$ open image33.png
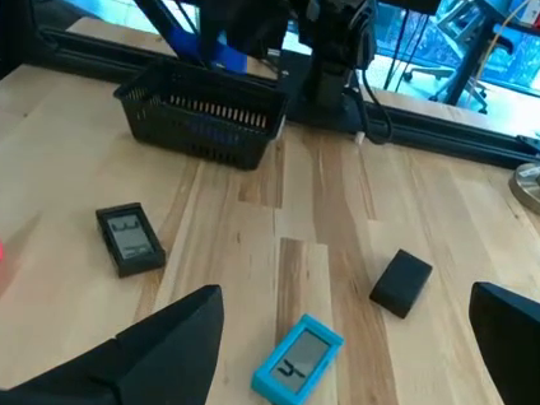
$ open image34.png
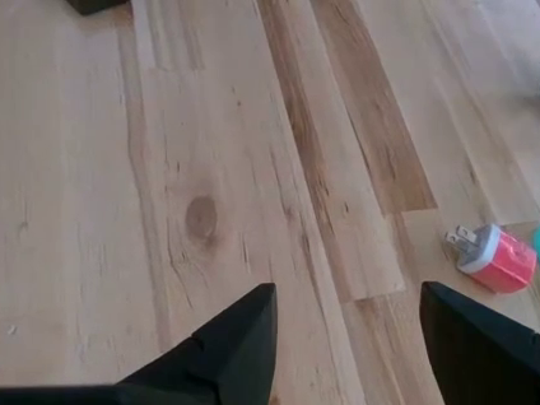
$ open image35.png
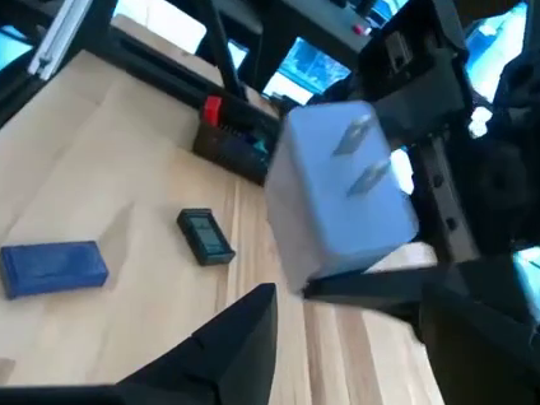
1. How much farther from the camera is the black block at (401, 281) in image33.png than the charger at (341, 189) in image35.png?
23.5 centimeters.
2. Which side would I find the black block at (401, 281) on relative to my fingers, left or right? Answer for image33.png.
Right.
